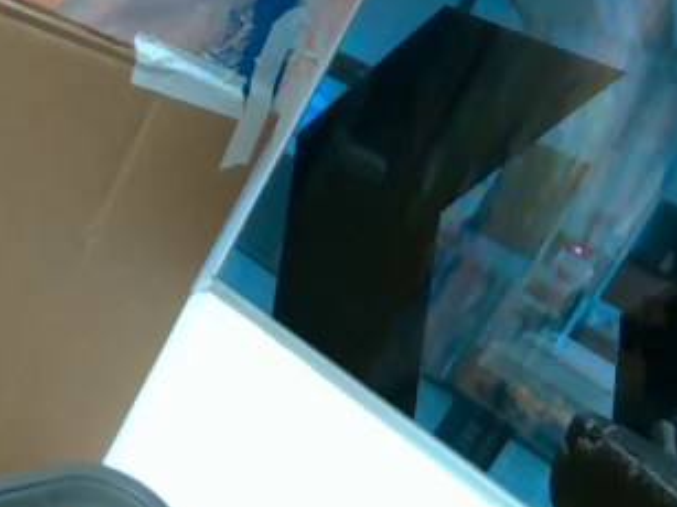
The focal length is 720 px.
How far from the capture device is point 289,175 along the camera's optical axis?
0.90 meters

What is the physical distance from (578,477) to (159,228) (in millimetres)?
714

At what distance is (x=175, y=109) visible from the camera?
69.3 centimetres

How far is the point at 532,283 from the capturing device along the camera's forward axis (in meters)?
0.78

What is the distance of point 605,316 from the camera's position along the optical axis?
756mm

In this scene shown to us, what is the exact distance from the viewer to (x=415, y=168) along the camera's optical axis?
0.84 metres

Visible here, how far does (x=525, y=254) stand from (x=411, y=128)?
18.9cm

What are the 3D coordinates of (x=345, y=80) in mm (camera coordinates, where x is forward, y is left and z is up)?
(882, -6, 213)

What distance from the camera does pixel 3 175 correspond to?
0.55m

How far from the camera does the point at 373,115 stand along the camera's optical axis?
865 millimetres

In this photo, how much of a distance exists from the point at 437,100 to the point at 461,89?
2.9 cm

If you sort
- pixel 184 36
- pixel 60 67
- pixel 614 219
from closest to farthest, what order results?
pixel 60 67 < pixel 184 36 < pixel 614 219

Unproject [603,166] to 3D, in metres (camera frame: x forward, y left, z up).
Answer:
(0.762, -0.258, 0.089)

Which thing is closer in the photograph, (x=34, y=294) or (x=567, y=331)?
(x=34, y=294)

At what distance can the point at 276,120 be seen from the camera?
858 mm

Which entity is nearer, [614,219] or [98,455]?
[614,219]

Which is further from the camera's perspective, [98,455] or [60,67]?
[98,455]

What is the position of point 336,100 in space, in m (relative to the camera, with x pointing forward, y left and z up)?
(0.884, 0.005, 0.189)

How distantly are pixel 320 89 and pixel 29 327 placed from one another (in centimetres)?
45.2

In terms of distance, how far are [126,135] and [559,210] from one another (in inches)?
17.40

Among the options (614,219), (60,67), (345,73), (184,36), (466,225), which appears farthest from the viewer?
(345,73)

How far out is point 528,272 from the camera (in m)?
0.79

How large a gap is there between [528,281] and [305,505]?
35.9 cm
